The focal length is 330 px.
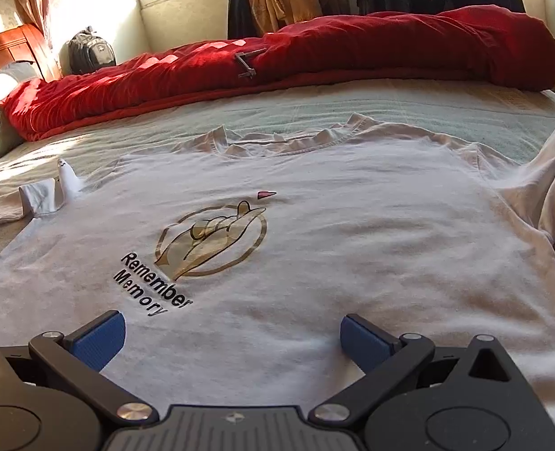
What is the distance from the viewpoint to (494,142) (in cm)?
31.9

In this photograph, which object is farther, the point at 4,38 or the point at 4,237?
the point at 4,38

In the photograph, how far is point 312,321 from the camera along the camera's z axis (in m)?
0.155

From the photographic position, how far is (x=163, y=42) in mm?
2282

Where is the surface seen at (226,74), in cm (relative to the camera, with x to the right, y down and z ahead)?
(-10.8, -34.5, 70.0)

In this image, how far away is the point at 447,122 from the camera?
1.241 ft

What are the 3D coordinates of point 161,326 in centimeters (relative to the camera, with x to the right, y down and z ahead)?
(-6.1, 5.4, 16.5)

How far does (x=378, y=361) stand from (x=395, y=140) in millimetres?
282

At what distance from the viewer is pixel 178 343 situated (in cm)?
15.4

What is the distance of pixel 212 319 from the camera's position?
16.5 centimetres

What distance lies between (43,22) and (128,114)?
1190mm

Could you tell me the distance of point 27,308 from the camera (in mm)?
189

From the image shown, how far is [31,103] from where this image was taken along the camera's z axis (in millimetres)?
929

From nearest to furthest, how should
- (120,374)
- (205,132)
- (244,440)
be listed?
(244,440) → (120,374) → (205,132)

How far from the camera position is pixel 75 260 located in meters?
0.230

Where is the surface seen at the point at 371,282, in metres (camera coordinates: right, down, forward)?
(0.050, 0.029, 0.170)

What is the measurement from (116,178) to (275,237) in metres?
0.259

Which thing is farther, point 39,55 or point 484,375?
point 39,55

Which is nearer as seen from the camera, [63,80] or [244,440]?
[244,440]

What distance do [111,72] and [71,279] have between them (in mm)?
1057

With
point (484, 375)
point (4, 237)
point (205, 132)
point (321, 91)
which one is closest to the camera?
point (484, 375)

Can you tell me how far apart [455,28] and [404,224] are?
0.610 metres

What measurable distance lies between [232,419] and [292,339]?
3.83 inches
